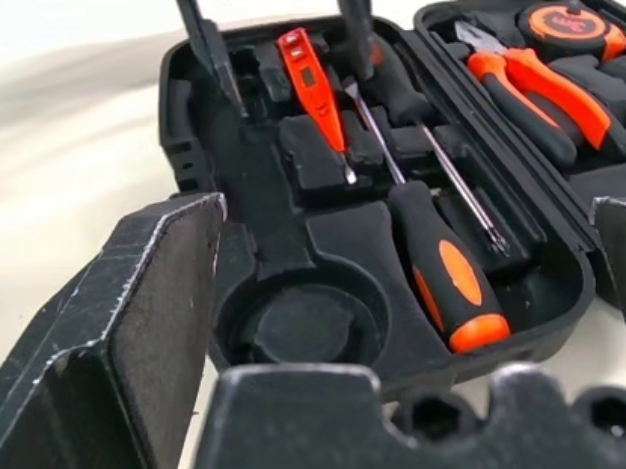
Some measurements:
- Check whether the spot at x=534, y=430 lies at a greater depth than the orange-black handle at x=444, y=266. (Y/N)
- N
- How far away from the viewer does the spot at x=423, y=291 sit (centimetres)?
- Close to 22.3 cm.
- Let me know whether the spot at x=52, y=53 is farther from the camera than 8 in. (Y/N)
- Y
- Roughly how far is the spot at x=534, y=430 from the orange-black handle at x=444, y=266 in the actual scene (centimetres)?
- The distance is about 18.1 cm.
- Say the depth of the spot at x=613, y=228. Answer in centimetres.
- Around 9.0 cm.
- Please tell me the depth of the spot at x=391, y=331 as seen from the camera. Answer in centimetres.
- Somewhere near 20.5 cm.
